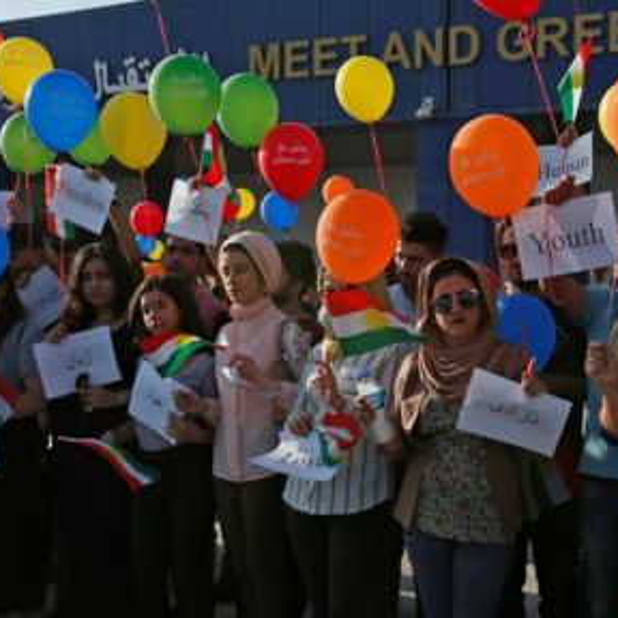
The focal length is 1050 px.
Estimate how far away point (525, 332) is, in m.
3.434
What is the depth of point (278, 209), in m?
6.160
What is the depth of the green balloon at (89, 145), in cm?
560.9
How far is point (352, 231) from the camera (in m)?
3.533
